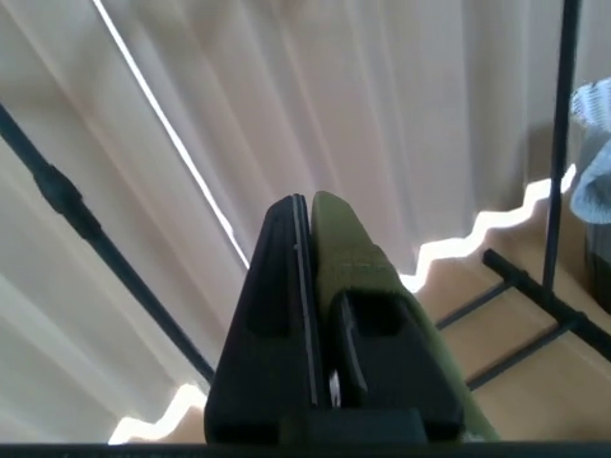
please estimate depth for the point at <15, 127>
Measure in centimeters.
about 37.8 centimeters
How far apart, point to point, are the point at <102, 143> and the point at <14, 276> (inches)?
about 12.7 inches
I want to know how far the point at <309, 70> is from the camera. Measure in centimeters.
about 78.1 centimeters
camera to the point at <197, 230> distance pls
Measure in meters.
about 0.865 meters
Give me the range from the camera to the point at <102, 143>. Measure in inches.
about 27.2 inches
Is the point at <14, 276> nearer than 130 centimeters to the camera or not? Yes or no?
yes
